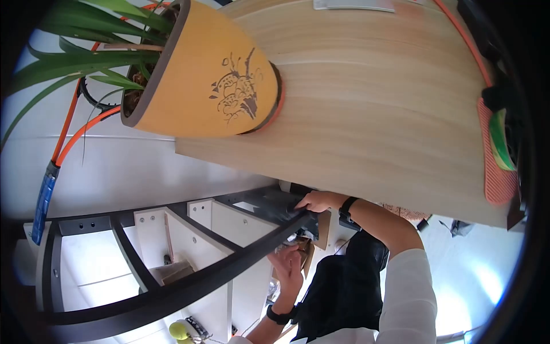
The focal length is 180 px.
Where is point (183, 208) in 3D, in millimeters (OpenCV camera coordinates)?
(-234, 111, 467)

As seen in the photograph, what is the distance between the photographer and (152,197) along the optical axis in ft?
1.241

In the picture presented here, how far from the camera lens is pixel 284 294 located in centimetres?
33.0

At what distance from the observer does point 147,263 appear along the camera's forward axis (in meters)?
0.343

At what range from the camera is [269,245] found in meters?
0.365

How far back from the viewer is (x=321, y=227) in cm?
71.4

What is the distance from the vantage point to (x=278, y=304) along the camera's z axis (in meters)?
0.325

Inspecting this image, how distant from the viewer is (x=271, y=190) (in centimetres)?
89.4

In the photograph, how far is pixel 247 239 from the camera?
1.482ft

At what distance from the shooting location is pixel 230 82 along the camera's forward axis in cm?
13.8

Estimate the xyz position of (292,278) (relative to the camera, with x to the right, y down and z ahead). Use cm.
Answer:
(6.5, 24.6, 34.1)
